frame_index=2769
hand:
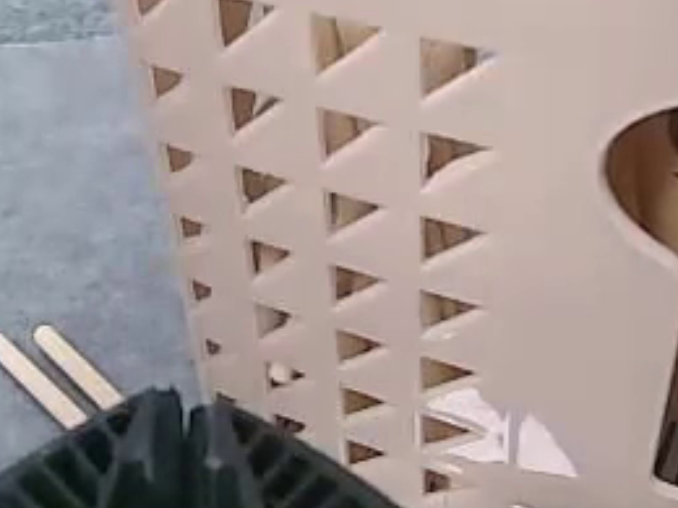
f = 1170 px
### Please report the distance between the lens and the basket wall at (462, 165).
About 156 mm.

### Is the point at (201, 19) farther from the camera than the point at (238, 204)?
no

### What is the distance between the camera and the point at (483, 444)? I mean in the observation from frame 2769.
199 mm or so.

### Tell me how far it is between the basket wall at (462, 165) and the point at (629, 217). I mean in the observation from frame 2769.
23 mm or so.

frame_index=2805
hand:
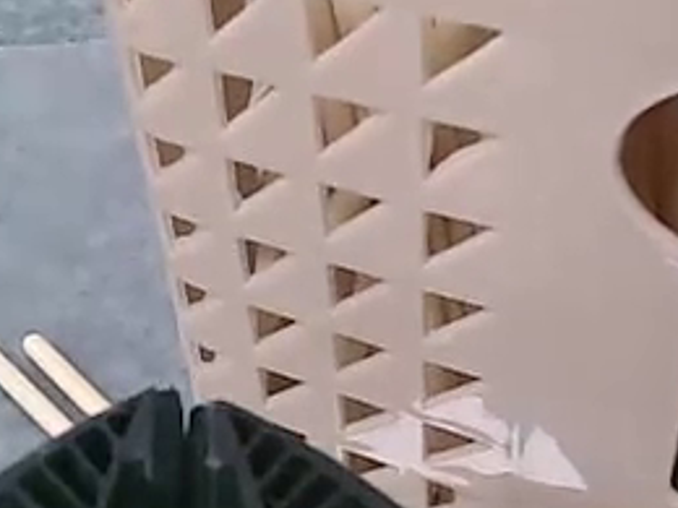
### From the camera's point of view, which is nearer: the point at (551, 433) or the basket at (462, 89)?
The basket at (462, 89), it seems.

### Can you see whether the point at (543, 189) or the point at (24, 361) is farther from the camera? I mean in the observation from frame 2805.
Looks like the point at (24, 361).

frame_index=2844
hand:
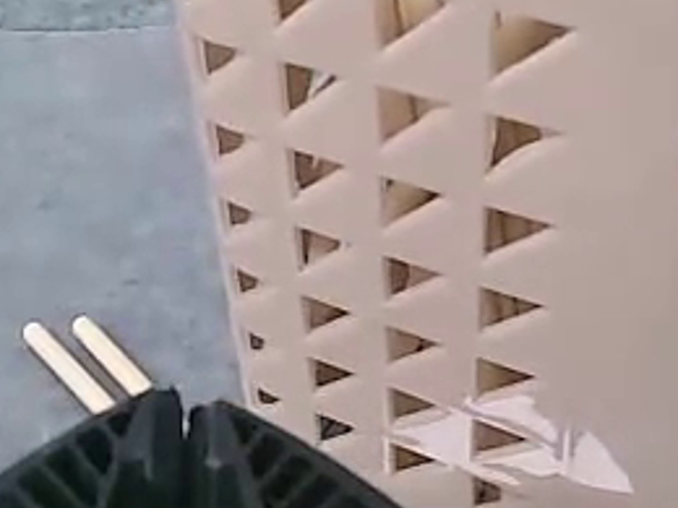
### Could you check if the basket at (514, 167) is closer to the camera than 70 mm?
no

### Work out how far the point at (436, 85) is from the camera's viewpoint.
I'd estimate 145 mm.

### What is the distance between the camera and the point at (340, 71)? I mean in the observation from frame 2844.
Roughly 152 mm.

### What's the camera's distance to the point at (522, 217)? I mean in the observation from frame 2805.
Around 150 mm.

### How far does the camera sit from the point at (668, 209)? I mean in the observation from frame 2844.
Roughly 142 mm from the viewpoint.

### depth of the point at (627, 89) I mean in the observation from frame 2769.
I'd estimate 136 mm.

